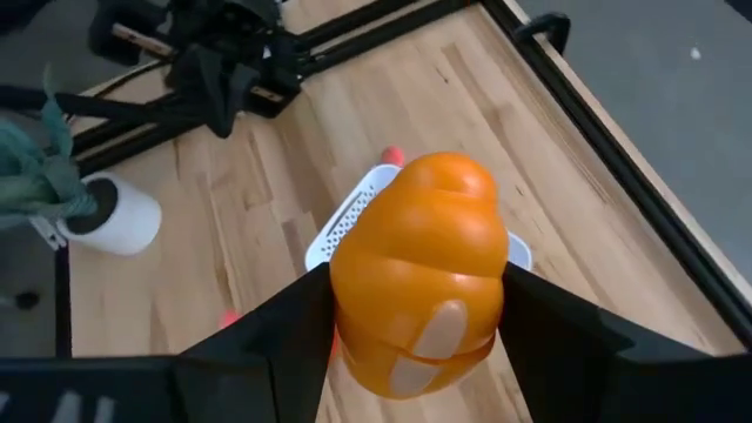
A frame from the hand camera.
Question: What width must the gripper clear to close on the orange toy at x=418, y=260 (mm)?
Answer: 40 mm.

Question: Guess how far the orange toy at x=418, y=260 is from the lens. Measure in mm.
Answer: 82 mm.

